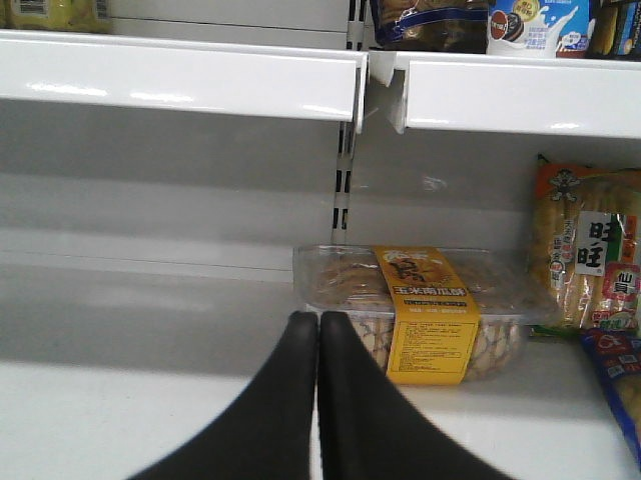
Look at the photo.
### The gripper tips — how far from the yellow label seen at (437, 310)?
~0.323 m

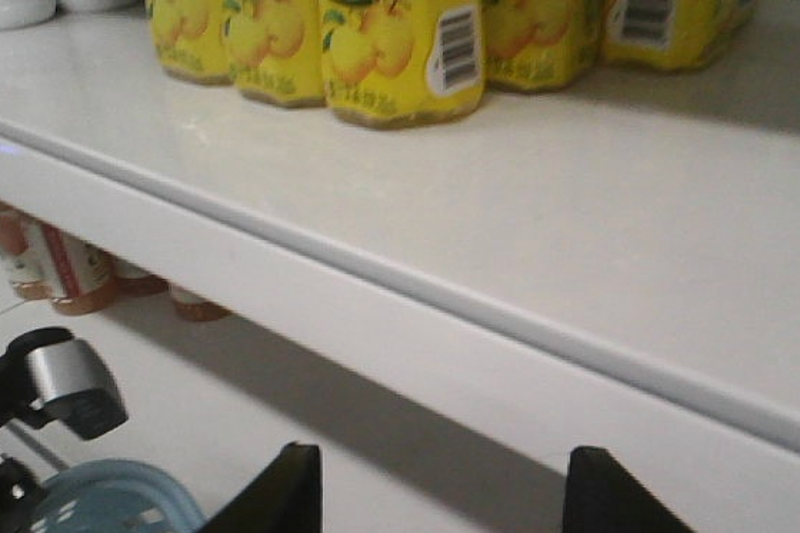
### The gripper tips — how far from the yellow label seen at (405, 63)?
~0.203 m

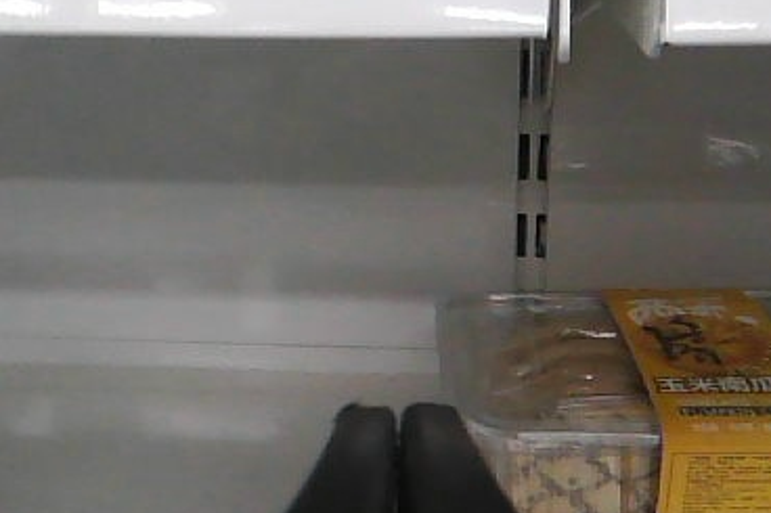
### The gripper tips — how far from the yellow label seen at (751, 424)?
~0.329 m

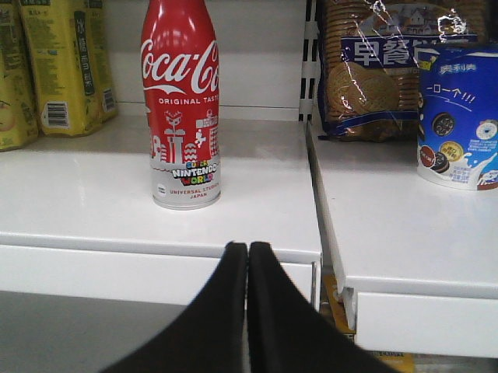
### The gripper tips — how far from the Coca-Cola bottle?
~0.160 m

